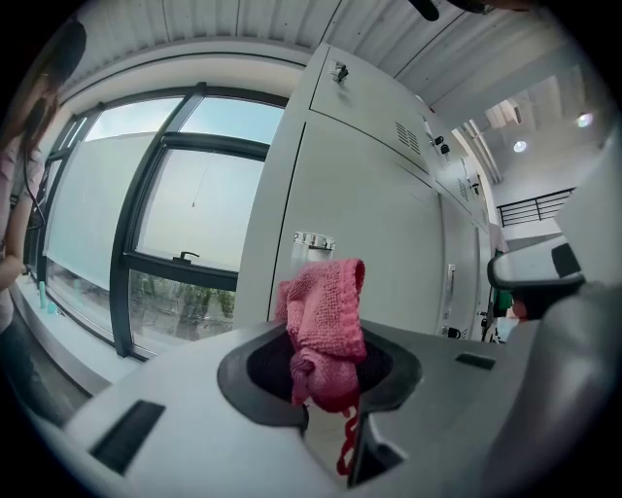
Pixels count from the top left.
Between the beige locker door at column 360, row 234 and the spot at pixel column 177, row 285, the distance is 0.99 metres.
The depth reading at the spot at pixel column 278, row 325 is 0.09 metres.
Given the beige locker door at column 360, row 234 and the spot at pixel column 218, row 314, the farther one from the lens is the spot at pixel column 218, row 314.
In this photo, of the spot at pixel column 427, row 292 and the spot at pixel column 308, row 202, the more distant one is the spot at pixel column 427, row 292.
